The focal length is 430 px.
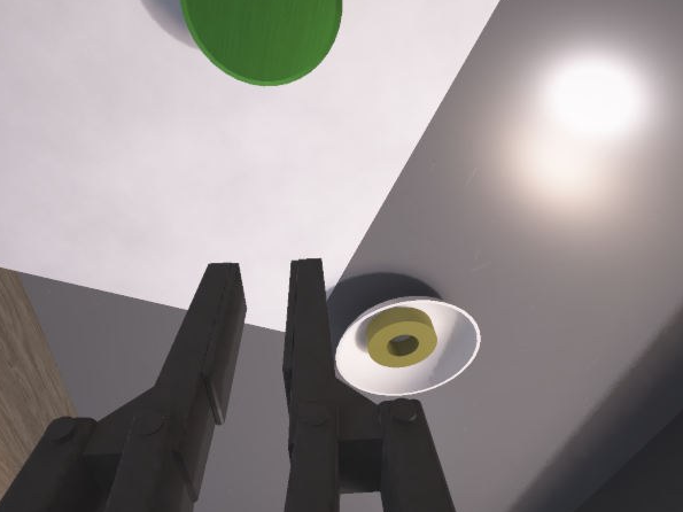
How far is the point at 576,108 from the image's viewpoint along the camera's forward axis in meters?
0.311

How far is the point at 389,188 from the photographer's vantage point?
1.106ft

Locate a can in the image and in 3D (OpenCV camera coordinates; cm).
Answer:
[263, 23], at (-4.2, -12.4, 22.6)

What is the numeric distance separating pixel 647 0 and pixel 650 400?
20.09 inches

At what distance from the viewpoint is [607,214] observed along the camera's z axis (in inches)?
14.73

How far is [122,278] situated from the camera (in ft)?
1.204

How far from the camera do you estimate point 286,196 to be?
1.092 feet

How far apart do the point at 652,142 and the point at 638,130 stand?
19 mm

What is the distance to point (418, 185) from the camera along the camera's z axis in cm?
33.8

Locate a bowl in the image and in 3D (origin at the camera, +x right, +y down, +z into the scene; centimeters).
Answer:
[421, 373], at (8.5, 12.5, 46.1)

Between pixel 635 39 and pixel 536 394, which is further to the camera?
pixel 536 394

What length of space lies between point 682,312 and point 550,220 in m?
0.227

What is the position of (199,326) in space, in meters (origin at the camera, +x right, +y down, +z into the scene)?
(-0.032, 0.016, 0.097)

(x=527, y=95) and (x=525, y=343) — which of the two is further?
(x=525, y=343)

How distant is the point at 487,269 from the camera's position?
1.316ft

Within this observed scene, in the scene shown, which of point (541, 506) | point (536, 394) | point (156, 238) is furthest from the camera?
point (541, 506)

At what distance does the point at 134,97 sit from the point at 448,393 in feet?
1.471

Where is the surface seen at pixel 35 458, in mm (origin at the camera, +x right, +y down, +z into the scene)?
(-50, 33, 69)

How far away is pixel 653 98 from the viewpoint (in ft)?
1.023
